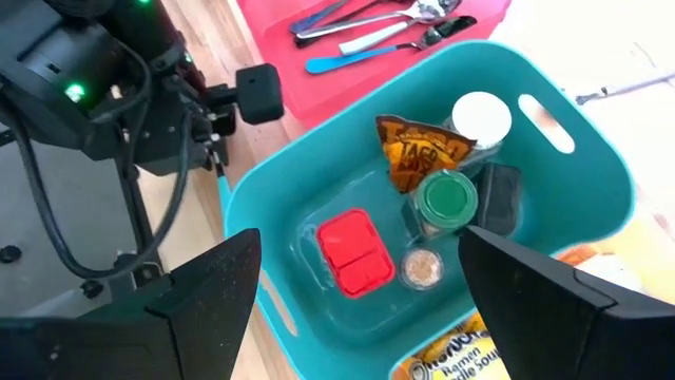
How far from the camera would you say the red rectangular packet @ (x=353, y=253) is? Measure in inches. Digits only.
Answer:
11.0
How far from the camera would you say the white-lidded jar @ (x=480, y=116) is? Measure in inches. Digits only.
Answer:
10.7
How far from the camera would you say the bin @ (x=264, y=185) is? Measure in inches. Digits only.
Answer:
11.4
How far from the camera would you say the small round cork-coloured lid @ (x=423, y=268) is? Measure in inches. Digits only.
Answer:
11.5
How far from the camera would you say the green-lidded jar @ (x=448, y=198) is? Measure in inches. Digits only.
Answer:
10.1
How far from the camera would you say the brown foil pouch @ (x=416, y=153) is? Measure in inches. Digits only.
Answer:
12.0
